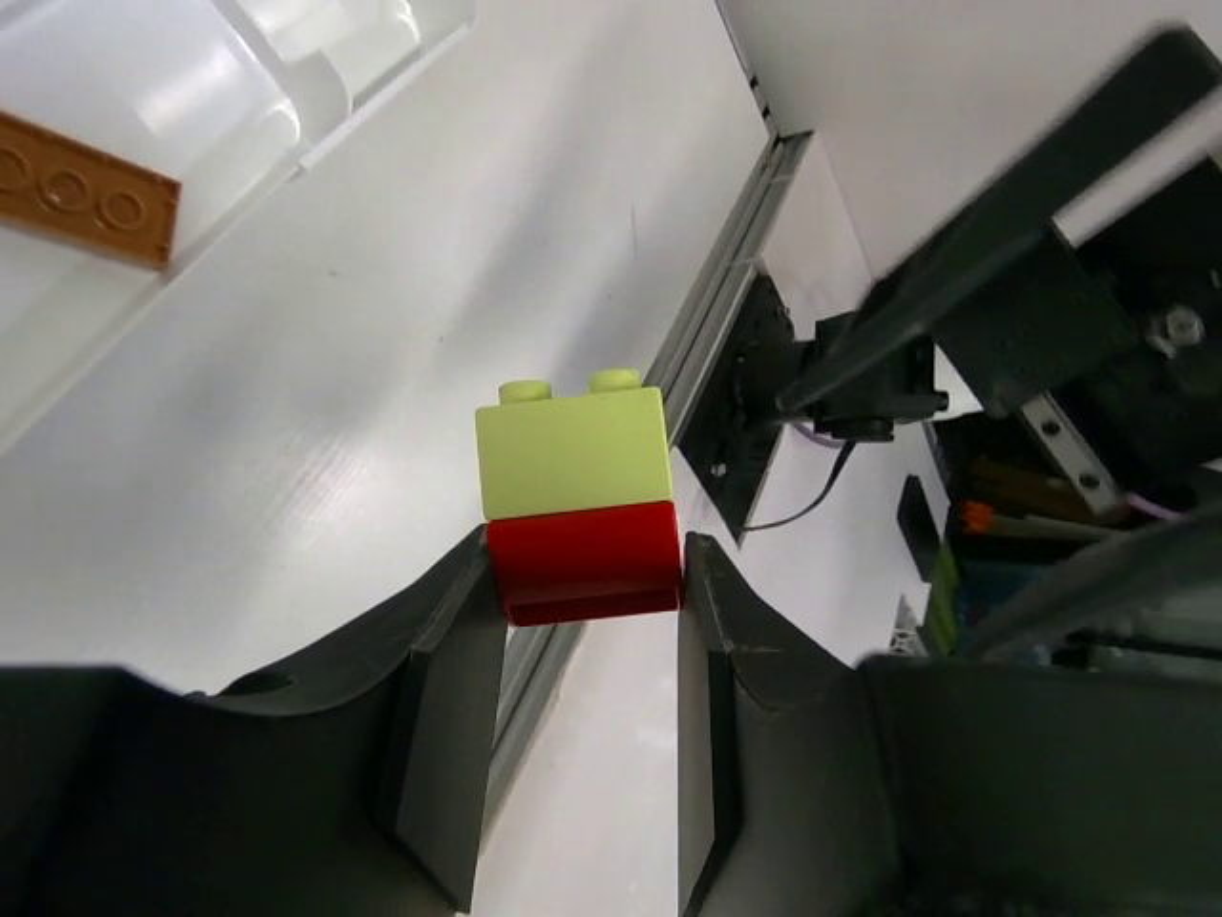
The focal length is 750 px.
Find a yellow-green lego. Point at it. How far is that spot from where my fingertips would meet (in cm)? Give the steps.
Where the fingertips would meet: pixel (580, 549), depth ≈ 14.9 cm
Yellow-green lego: pixel (592, 449), depth ≈ 12.5 cm
Forward = object depth - fingertip depth = 12.5 - 14.9 = -2.4 cm
Right of the fingertips ≈ 0.3 cm
Down from the fingertips ≈ -1.9 cm
Total distance = √(forward² + right² + down²) = √((-2.4)² + 0.3² + (-1.9)²) = 3.1 cm
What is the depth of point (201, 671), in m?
0.28
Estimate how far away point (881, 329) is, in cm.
19.3
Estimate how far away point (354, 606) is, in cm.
33.5
